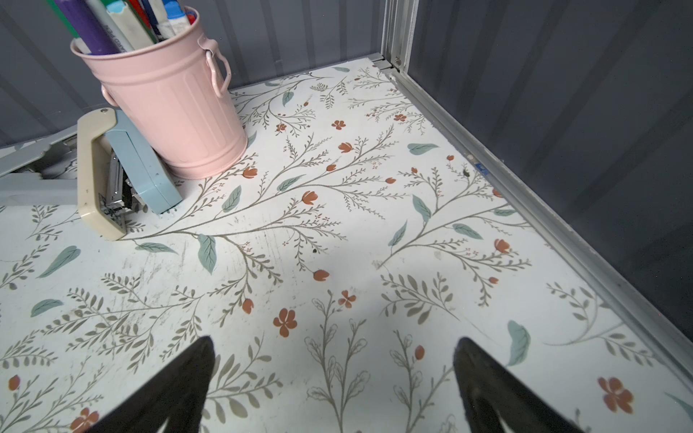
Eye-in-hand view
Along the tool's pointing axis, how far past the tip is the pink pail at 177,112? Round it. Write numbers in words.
Sixteen centimetres.
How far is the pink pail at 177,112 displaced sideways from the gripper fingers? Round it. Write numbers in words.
Left: fourteen centimetres.
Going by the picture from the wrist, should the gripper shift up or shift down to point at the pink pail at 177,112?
Up.
